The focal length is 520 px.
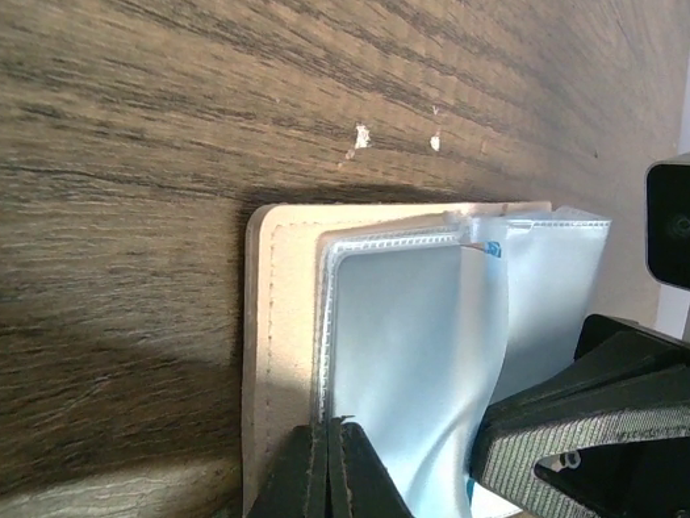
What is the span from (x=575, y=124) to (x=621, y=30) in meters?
0.107

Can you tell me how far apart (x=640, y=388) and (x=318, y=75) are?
0.119 metres

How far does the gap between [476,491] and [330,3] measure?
0.128m

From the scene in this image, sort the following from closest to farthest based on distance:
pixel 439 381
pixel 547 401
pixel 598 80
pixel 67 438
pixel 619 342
pixel 67 438 → pixel 439 381 → pixel 547 401 → pixel 619 342 → pixel 598 80

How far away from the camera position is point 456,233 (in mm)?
121

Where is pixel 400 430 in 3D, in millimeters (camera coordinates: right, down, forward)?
(12, 38, 113)

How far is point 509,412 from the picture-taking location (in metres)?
0.140

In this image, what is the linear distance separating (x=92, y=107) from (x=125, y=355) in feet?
0.104

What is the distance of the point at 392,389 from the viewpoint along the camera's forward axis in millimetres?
109

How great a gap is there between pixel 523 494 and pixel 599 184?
0.721ft

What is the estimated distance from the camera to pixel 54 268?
2.32 inches

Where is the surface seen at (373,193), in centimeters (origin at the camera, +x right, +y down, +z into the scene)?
(0.6, -1.4, 11.2)

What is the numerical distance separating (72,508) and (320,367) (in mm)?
45

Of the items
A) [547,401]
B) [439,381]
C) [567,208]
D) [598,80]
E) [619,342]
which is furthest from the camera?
[598,80]

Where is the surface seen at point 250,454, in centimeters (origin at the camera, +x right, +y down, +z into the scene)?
(-1.6, 3.3, 8.6)

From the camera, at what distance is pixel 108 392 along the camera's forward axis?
66 millimetres

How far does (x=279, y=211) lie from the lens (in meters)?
0.084

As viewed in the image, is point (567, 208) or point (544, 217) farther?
point (567, 208)

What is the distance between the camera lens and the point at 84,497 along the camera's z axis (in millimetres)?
64

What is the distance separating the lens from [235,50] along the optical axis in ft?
0.254

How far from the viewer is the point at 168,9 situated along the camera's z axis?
0.222ft

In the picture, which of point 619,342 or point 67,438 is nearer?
point 67,438
